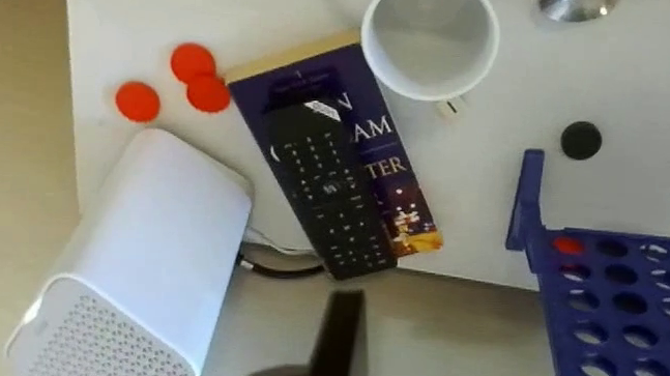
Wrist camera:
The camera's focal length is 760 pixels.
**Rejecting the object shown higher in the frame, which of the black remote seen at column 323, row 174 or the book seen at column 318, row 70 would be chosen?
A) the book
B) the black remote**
B)

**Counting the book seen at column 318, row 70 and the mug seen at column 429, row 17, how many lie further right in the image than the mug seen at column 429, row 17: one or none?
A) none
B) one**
A)

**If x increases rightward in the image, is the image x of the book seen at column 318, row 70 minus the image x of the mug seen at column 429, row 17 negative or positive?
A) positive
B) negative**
B)

